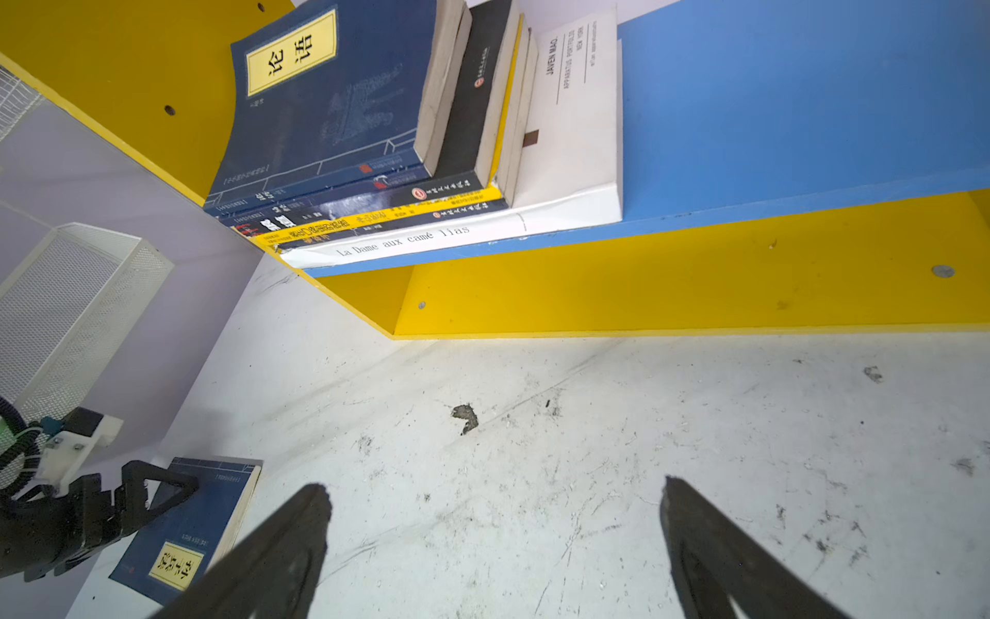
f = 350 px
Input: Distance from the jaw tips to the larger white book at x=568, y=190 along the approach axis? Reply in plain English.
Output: Roughly 13.1 cm.
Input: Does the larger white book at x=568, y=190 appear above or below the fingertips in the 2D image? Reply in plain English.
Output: In the 2D image, the larger white book at x=568, y=190 is above the fingertips.
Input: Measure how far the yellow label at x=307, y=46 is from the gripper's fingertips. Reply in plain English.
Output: 28.0 cm.
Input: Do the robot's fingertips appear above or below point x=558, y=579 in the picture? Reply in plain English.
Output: In the picture, the robot's fingertips are above point x=558, y=579.
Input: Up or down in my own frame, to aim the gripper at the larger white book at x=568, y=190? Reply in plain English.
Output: The gripper should go up.
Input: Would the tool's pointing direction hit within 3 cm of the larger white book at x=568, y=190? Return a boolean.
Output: false
